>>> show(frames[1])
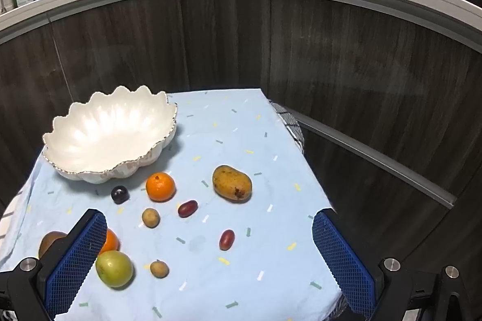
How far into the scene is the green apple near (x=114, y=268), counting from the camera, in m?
0.254 m
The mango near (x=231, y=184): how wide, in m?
0.048 m
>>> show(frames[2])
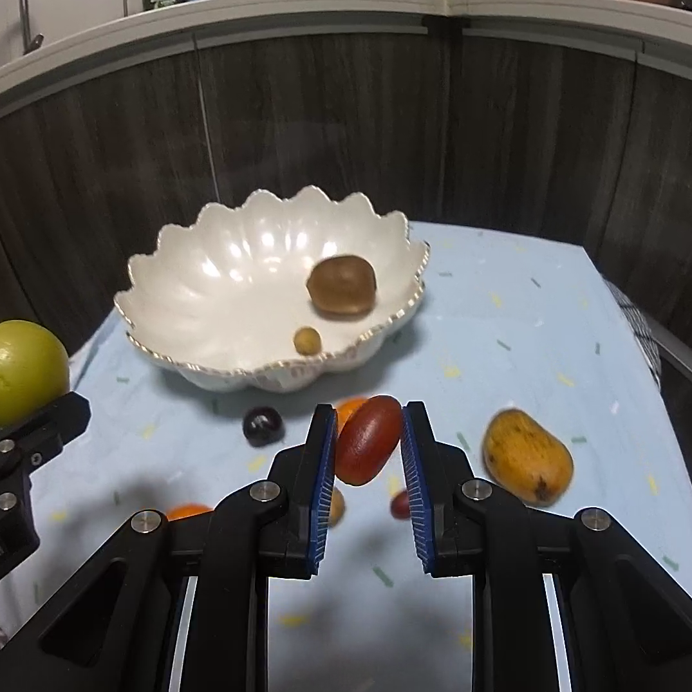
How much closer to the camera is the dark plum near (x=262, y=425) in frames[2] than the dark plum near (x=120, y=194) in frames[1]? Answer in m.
0.121 m
